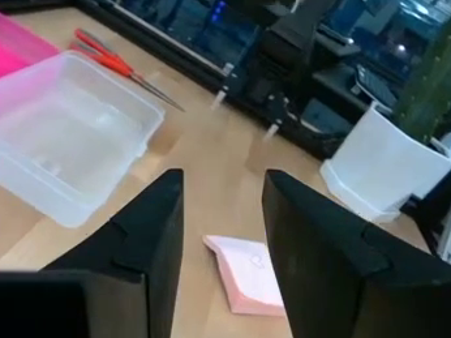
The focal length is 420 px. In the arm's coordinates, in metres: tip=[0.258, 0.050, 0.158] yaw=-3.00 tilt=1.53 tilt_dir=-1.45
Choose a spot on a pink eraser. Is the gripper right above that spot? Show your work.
Pink eraser: pixel (247, 266)
Spot straight below the gripper: below the picture
Error right in the picture ≈ 0.142 m
Error up in the picture ≈ 0.199 m
Picture right, in the arm's axes = (cos(yaw), sin(yaw)) = (cos(-3.00), sin(-3.00)) = (-0.990, -0.141)
Picture up, in the arm's axes = (-sin(yaw), cos(yaw)) = (0.141, -0.990)
Move = error right × picture right + error up × picture up = 0.142 × (-0.990, -0.141) + 0.199 × (0.141, -0.990) = (-0.113, -0.217) m
Goal = tip + move = (0.258, 0.050) + (-0.113, -0.217) = (0.145, -0.167) m
Length of the move = √((-0.113)² + (-0.217)²) = 0.245 m
Lined up (within 0.02 m)? 0.245 ≥ 0.02, so no
